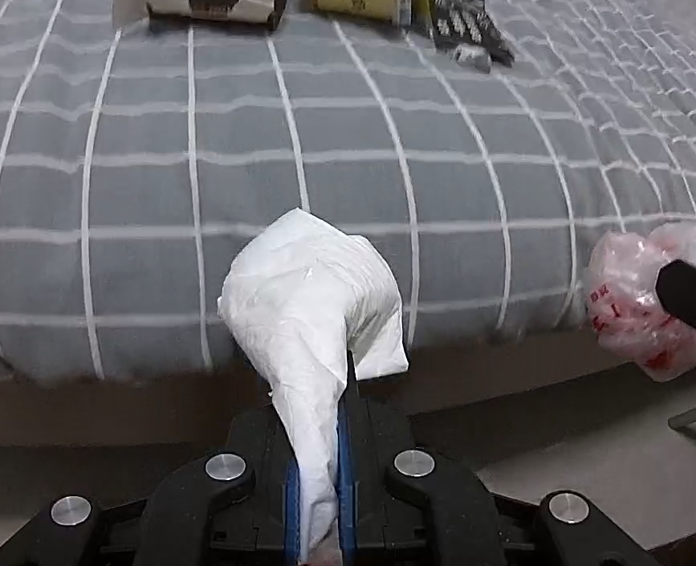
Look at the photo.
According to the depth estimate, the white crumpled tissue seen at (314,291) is 5 inches from the camera.
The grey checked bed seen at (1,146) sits 7 inches from the camera.
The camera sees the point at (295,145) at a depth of 9 inches.
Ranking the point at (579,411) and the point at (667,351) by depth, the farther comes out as the point at (579,411).
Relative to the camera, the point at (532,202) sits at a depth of 10 inches.
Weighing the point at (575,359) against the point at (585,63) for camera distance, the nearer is the point at (585,63).
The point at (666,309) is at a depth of 6 inches.
